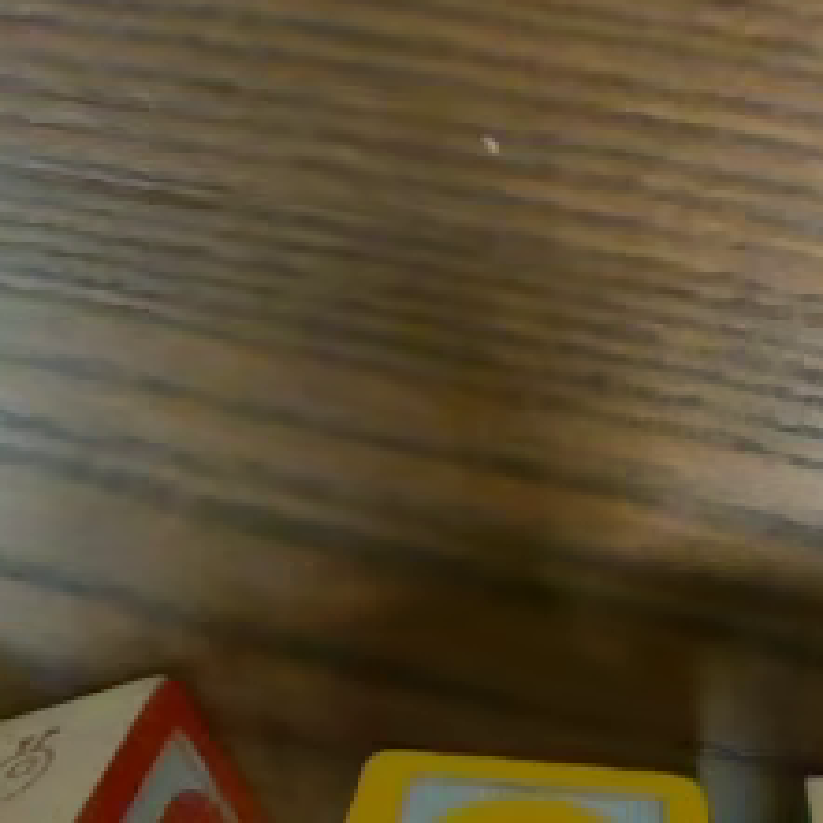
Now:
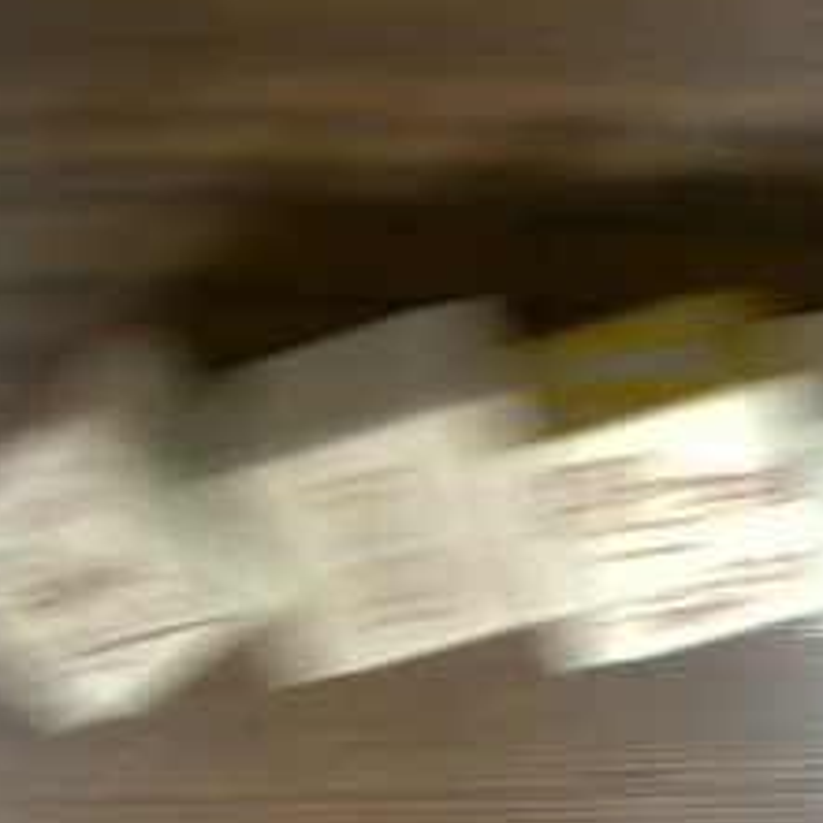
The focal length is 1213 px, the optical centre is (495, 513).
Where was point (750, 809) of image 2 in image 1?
out of view
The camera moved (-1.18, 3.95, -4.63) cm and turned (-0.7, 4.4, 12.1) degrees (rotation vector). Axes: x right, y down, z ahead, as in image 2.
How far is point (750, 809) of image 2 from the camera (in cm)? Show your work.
Same point in image 1: out of view, so can't triangulate
Depth ≈ 19.3 cm
